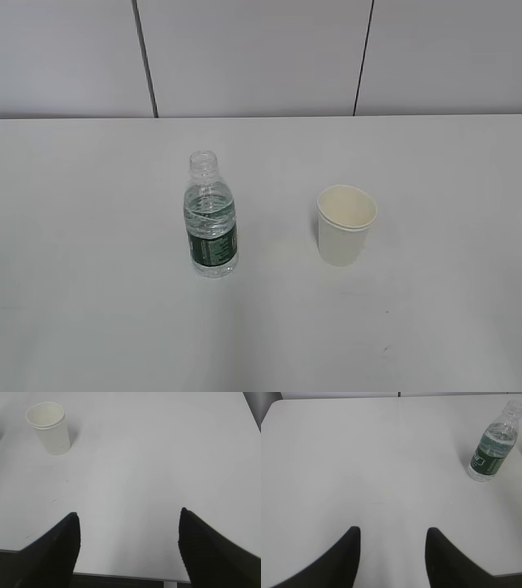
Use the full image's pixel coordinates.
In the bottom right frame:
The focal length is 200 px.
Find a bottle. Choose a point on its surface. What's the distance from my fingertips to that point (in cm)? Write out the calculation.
Where the fingertips would meet: at (396, 538), depth ~ 12.0 cm
Bottle: at (494, 445), depth ~ 37.8 cm
Forward = object depth - fingertip depth = 37.8 - 12.0 = 25.8 cm
Right of the fingertips ~ 18.8 cm
Down from the fingertips ~ -10.5 cm
Straight-line distance = sqrt(forward**2 + right**2 + down**2) = sqrt(25.8**2 + 18.8**2 + (-10.5)**2) = 33.6 cm
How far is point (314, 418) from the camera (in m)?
0.61
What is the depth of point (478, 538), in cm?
36.8
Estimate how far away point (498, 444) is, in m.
0.37
